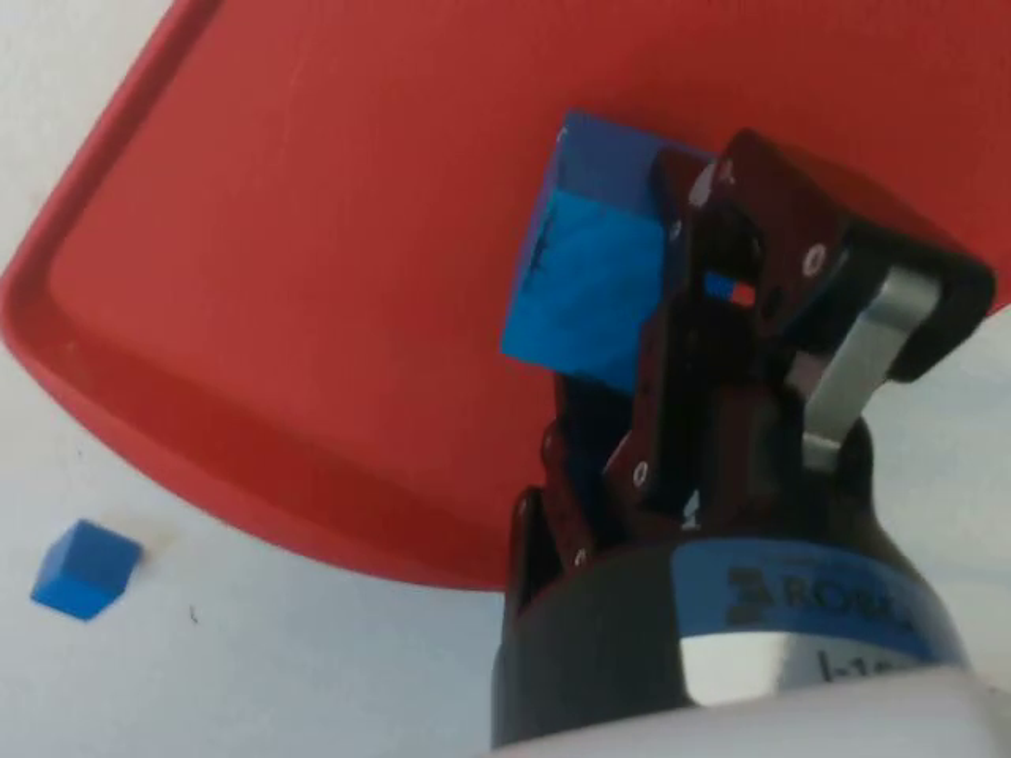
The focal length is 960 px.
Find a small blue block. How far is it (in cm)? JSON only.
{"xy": [87, 569], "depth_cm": 40.9}
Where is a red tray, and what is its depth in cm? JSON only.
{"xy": [316, 237], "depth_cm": 31.3}
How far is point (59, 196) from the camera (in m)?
0.289
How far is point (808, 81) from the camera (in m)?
0.277
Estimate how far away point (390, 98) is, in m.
0.279
